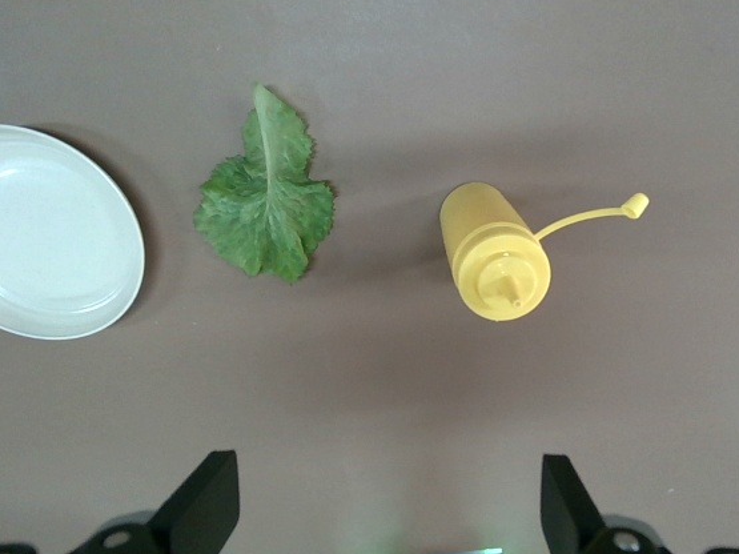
Question: If this shot were printed on clear film and looked at from the front, would the yellow squeeze bottle at x=498, y=257 appear on the right or left of the green lettuce leaf at x=264, y=216?
Answer: right

Question: Suppose a caption reads 'the yellow squeeze bottle at x=498, y=257 appears on the right side of the green lettuce leaf at x=264, y=216'. Is the caption in error?
Answer: no

